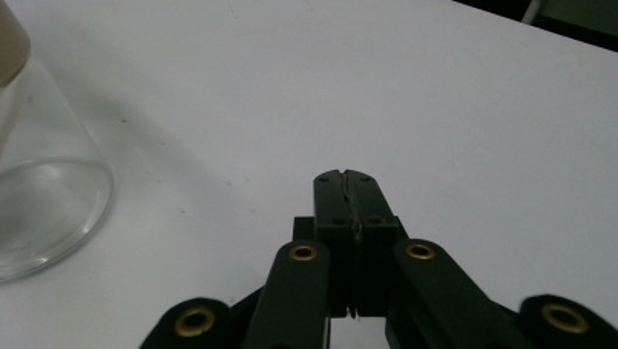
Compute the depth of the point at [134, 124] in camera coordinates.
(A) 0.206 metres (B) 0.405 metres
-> A
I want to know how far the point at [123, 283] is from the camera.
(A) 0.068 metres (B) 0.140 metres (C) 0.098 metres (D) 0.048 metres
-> B
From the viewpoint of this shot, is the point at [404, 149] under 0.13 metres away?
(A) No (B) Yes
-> A
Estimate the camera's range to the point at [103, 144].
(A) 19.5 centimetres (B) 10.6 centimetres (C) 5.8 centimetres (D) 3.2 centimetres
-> A
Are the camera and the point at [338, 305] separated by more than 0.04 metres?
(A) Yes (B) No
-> A
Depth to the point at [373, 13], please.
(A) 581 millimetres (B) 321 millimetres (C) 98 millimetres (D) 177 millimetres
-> B
